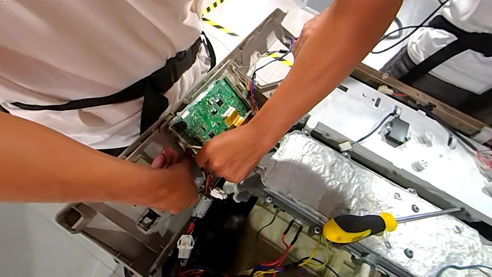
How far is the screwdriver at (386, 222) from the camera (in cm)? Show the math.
Opposite edges: (329, 219), (464, 210)
Actual size parallel to the image plane ≈ 18.8 cm
Size in the image = sqrt((464 - 329)^2 + (219 - 210)^2) = 135 px
Focal length ≈ 220 px
Distance = focal length * actual size / size in the image = 220 * 18.8 / 135 = 30.6 cm
